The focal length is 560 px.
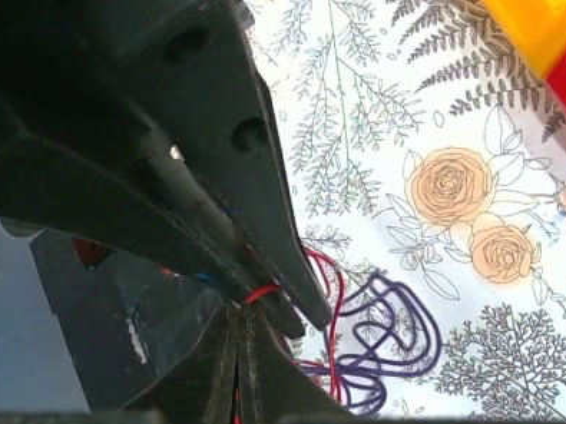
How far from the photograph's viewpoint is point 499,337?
256 millimetres

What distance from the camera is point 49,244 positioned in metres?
0.402

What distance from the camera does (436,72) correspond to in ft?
0.982

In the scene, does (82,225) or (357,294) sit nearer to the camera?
(82,225)

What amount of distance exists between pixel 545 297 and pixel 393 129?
111 mm

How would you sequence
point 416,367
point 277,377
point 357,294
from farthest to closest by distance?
point 357,294, point 416,367, point 277,377

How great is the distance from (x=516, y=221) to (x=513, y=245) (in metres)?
0.011

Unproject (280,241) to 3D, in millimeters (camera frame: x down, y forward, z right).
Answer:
(8, 142, -1)

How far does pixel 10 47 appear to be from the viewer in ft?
0.277

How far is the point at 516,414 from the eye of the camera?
24.5cm

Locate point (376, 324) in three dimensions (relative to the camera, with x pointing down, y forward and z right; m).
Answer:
(0.056, 0.282, 0.046)

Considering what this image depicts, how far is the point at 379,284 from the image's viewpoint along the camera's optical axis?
28.6 cm

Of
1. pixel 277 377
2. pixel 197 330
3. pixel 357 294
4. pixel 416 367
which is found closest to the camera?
pixel 277 377

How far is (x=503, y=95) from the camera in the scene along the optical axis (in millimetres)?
281

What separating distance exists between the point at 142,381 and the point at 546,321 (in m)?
0.226

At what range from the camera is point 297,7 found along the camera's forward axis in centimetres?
34.9

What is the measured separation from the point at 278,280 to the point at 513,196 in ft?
0.526

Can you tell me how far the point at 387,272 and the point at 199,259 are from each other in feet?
0.549

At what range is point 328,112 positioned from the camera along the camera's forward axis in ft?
1.057

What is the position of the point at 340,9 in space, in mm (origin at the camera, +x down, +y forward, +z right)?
(-117, 335, 32)

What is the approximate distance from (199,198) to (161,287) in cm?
21.8

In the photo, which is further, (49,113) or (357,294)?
(357,294)

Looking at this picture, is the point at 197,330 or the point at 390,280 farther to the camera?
the point at 197,330
